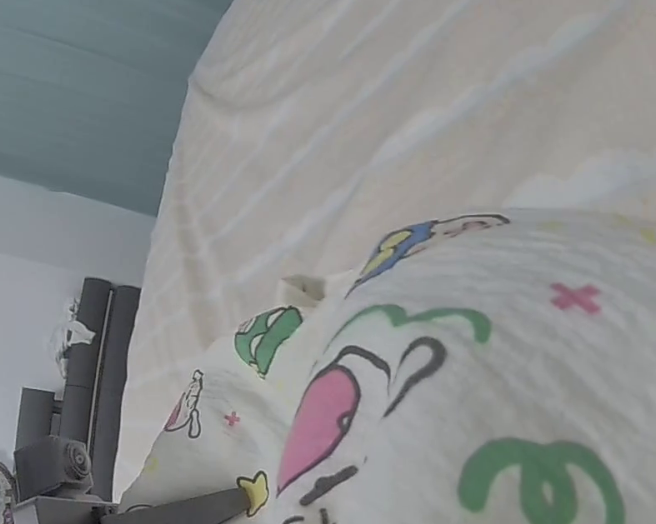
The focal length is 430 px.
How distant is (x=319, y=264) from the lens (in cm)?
27.6

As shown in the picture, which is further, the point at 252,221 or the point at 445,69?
the point at 252,221

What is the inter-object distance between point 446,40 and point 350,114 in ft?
0.29

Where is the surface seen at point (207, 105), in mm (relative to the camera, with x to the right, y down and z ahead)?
(-235, -312, 843)

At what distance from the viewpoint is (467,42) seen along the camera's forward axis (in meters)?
0.22

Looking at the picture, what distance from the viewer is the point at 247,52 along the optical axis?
0.71 meters

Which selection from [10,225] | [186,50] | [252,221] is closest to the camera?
[252,221]

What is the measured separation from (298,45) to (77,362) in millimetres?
2088

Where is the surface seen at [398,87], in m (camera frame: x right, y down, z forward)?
(0.042, -0.109, 0.262)

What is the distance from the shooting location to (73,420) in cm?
186.2

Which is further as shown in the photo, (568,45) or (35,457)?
(35,457)

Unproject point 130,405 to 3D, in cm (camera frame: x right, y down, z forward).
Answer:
(-38.9, 26.2, 76.6)

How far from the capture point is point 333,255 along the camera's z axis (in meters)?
0.26

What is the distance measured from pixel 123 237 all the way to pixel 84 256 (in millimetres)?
246

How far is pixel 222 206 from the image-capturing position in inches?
20.55

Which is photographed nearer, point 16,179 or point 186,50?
point 186,50

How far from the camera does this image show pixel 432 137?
0.713 feet

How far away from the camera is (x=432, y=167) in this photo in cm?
20.9

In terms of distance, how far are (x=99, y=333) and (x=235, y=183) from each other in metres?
1.99

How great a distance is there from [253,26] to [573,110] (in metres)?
0.75

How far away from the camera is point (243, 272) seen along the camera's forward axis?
393 mm

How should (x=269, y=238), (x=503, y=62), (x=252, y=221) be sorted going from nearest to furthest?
(x=503, y=62) → (x=269, y=238) → (x=252, y=221)

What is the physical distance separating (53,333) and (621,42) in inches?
99.07
